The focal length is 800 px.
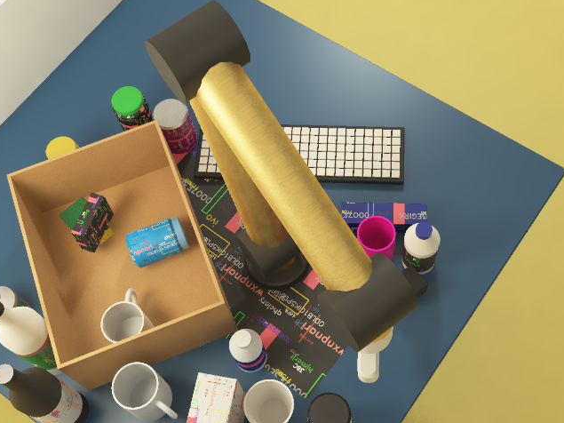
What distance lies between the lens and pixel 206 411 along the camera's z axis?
1308 millimetres

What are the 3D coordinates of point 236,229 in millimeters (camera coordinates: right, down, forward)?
(-92, 37, 1613)

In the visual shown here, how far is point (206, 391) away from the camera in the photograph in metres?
1.322

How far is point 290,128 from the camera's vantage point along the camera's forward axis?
5.515 feet

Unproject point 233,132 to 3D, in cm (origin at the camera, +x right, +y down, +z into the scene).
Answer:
(-6.5, -10.4, 105.8)

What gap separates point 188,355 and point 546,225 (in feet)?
4.094

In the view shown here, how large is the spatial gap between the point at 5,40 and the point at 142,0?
1.202 ft

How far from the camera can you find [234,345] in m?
1.402

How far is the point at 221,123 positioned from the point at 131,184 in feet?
2.162

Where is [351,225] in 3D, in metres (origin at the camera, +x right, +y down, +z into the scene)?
(0.136, 0.027, 1.561)

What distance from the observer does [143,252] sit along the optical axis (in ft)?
5.043

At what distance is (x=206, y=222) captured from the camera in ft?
5.332

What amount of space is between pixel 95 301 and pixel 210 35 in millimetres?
728

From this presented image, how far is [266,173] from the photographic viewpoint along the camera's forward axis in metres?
1.060

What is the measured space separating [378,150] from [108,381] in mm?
702

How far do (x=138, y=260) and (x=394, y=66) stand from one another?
133.5cm

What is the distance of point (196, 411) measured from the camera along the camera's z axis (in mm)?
1310

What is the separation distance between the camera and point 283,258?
1.453 metres
